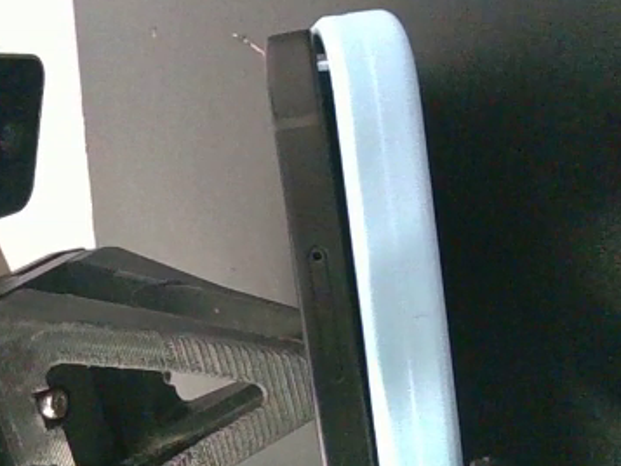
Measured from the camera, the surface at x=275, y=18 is 0.190 meters away.
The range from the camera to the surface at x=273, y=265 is 0.216 meters.
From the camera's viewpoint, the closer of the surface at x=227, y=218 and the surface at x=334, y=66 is the surface at x=334, y=66.
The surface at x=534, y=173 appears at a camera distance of 0.115 meters.
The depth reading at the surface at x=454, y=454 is 0.094 meters.
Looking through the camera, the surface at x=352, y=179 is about 0.091 meters away.
